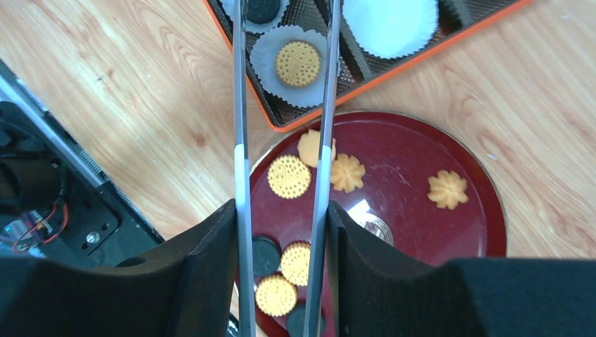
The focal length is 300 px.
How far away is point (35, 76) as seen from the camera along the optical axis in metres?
0.353

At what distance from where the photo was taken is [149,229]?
1.216 ft

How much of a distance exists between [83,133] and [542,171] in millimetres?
531

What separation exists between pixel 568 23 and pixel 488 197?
202 mm

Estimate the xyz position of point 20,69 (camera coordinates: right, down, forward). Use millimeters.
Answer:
(-325, -115, 354)

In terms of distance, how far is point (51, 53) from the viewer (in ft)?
1.148

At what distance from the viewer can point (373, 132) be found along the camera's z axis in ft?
1.099

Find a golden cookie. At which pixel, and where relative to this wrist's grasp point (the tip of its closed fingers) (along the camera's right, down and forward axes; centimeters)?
[297, 63], offset (0.8, -13.0, 17.2)

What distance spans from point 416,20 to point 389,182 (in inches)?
6.83

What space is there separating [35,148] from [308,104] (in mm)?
323

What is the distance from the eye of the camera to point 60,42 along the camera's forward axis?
1.143 ft

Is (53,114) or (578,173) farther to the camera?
(53,114)

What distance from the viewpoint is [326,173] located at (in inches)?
5.21

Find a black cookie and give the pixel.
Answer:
(261,8)

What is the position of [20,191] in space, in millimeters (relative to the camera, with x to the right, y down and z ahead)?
(-271, 24, 294)

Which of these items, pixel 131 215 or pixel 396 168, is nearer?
pixel 396 168

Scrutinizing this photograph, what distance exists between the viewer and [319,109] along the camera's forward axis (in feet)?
0.942

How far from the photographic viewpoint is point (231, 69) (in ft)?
1.120
